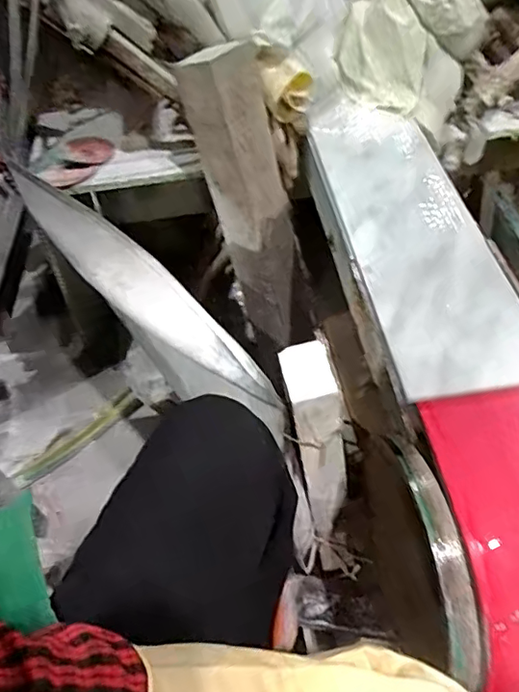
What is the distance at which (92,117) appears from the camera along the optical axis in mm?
920

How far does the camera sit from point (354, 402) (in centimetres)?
79.8

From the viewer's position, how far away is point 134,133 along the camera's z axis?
0.86 metres

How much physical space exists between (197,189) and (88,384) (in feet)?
2.15

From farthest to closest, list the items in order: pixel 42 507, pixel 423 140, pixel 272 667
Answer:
pixel 42 507 → pixel 423 140 → pixel 272 667

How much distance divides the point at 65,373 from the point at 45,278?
28.4cm

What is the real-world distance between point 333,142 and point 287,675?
2.126 ft

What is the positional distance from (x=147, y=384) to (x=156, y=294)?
1.983 feet

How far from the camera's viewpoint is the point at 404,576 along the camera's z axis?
660 millimetres

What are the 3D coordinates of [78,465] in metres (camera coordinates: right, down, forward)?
(-0.424, 0.282, 1.276)

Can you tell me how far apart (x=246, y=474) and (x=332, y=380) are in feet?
0.43

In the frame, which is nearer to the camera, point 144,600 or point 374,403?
point 144,600

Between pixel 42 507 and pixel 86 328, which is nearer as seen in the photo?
pixel 42 507

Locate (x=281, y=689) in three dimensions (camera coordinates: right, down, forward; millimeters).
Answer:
(16, 248, 383)

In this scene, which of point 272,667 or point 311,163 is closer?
point 272,667

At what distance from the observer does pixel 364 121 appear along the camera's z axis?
0.79 m

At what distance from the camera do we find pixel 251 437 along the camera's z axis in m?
0.49

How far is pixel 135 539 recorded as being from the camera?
1.515 ft

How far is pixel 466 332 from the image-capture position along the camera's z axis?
0.55 meters

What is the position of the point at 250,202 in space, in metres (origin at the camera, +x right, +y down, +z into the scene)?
(-0.012, -0.207, 0.797)

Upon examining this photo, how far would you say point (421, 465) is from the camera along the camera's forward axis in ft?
1.60

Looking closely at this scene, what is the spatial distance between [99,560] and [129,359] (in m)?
0.96

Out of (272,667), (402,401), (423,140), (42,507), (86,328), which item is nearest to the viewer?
(272,667)
